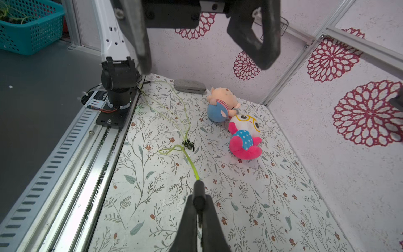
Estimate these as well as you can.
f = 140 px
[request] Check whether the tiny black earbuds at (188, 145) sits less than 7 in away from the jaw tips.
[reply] no
